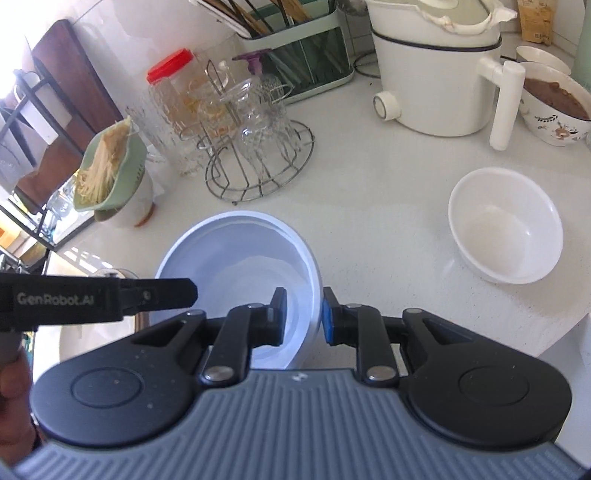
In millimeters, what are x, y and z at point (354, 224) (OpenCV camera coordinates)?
(62, -16, 281)

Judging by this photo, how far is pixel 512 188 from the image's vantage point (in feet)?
0.67

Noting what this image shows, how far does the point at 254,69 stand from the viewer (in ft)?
1.08

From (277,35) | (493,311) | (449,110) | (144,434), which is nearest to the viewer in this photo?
(144,434)

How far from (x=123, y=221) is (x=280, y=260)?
30.5 centimetres

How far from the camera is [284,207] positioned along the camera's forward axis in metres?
0.32

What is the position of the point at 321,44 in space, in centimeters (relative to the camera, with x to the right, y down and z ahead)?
(4.1, -31.3, 35.8)

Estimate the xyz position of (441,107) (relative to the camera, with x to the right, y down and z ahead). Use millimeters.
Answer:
(171, -154, 262)

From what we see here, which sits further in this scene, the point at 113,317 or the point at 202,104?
the point at 202,104

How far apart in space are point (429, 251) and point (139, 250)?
1.256ft

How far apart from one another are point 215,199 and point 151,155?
6.24 inches

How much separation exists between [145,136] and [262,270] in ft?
1.14

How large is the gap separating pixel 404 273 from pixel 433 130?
19.3 cm

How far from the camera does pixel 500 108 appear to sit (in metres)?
0.21

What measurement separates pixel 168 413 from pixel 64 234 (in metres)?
0.67

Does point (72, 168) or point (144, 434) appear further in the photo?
point (72, 168)

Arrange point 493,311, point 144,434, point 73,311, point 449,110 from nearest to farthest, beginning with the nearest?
1. point 144,434
2. point 73,311
3. point 493,311
4. point 449,110

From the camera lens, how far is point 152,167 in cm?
46.8

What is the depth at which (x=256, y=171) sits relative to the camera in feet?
1.19

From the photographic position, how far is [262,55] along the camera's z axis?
34.9cm

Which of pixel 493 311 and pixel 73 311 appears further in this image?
pixel 493 311

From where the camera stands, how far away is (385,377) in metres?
0.05

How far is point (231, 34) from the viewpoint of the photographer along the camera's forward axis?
345mm
